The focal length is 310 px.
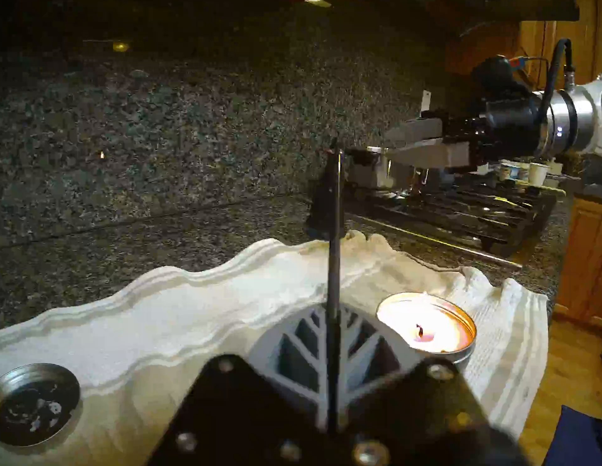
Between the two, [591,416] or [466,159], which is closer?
[466,159]

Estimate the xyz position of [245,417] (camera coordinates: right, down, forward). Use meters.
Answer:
(-0.012, 0.040, 0.065)

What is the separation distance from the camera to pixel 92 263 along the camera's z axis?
400 mm

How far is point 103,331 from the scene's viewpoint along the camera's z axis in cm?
27.4

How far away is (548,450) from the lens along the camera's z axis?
2.822 ft

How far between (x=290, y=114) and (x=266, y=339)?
2.337 ft

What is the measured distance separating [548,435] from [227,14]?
5.528ft

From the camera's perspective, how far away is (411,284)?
14.93 inches

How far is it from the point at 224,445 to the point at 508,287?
1.258ft

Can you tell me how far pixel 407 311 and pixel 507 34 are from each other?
1355mm

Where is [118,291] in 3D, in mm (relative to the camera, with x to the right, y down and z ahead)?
(-209, 67, 346)

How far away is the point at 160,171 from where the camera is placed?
1.853ft

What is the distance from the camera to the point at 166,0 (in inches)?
18.40

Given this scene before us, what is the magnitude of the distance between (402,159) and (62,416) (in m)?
0.353

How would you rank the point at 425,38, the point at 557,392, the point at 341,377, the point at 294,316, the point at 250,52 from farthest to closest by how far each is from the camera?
the point at 557,392
the point at 425,38
the point at 250,52
the point at 294,316
the point at 341,377

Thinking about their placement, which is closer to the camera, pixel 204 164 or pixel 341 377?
pixel 341 377

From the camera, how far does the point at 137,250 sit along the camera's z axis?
0.446m

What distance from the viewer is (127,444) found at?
17.5cm

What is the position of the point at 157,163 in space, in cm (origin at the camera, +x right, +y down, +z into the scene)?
(-26.4, -12.5, 55.6)

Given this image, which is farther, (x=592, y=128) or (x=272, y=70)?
(x=272, y=70)

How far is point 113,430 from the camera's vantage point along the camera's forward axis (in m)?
0.183

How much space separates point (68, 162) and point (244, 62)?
1.248 ft

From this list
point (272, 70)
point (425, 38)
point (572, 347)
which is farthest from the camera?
point (572, 347)
